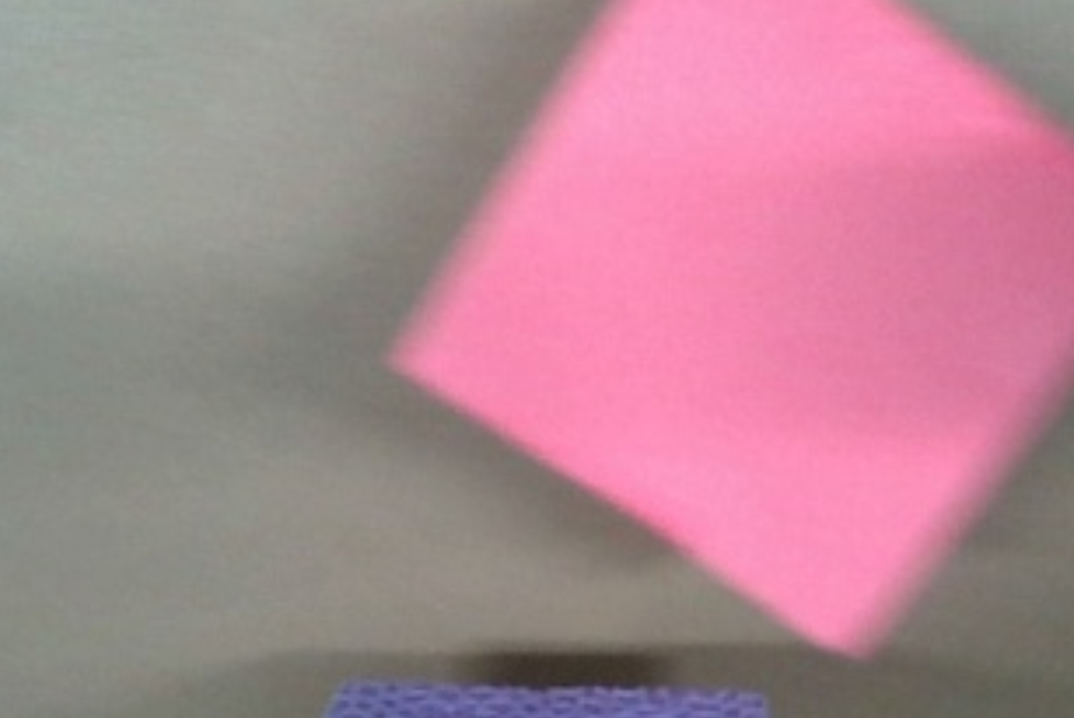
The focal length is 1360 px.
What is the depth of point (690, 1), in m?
0.136
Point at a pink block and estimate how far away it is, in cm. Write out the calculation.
Position in the image: (785, 274)
Edges: (620, 504), (951, 47)
Size in the image = √((951 - 620)² + (504 - 47)²) = 564 px
True size ≈ 5.8 cm
Depth = focal length × true size / size in the image = 1360 × 5.8 / 564 = 14.0 cm
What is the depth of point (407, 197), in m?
0.199
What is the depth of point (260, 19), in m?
0.192
